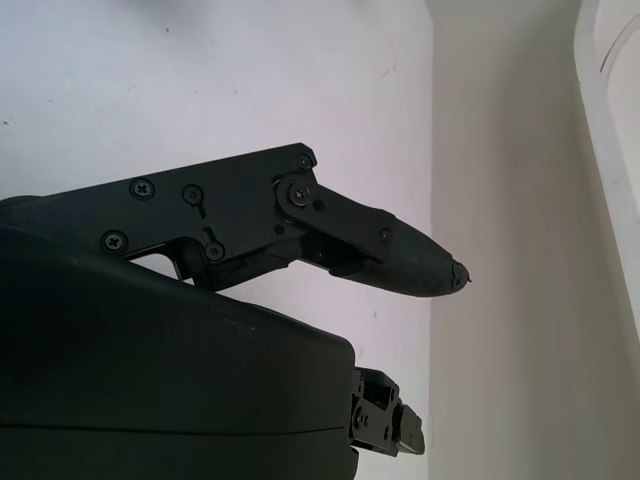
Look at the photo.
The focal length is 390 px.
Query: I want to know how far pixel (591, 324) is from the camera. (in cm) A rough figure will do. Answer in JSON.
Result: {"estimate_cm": 47}
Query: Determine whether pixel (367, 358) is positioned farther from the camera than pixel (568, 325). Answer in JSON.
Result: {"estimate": false}
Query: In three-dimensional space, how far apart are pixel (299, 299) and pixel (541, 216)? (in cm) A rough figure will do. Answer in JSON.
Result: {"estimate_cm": 41}
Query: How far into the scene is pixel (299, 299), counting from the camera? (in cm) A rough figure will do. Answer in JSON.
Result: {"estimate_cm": 30}
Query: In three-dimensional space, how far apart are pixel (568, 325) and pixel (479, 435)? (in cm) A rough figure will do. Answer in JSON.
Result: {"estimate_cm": 18}
